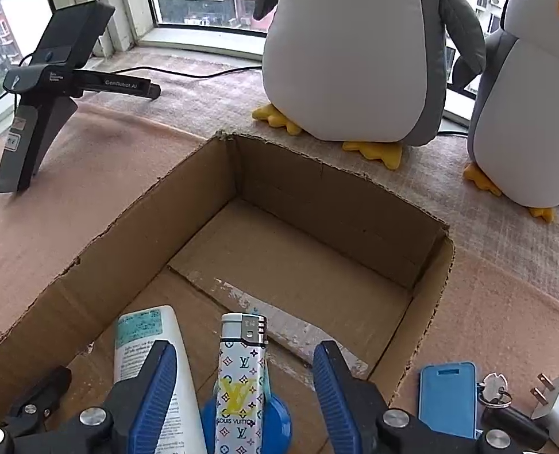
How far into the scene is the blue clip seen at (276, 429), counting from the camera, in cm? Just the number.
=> 16
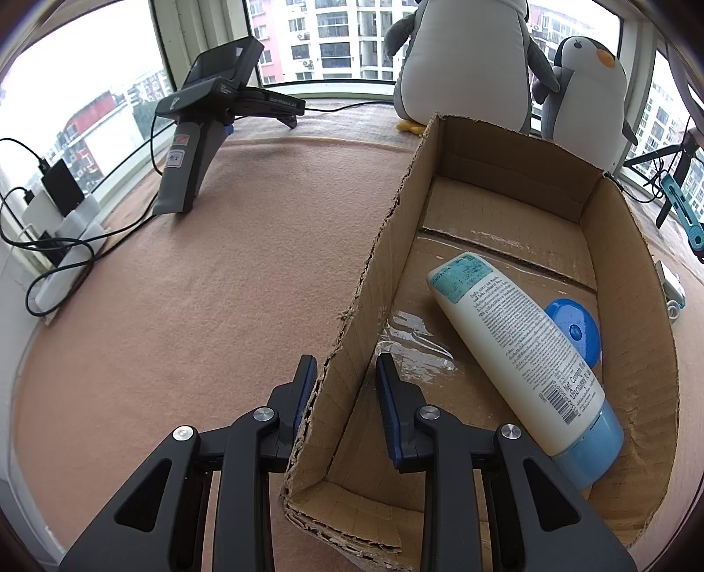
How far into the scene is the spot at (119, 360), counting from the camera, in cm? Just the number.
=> 14
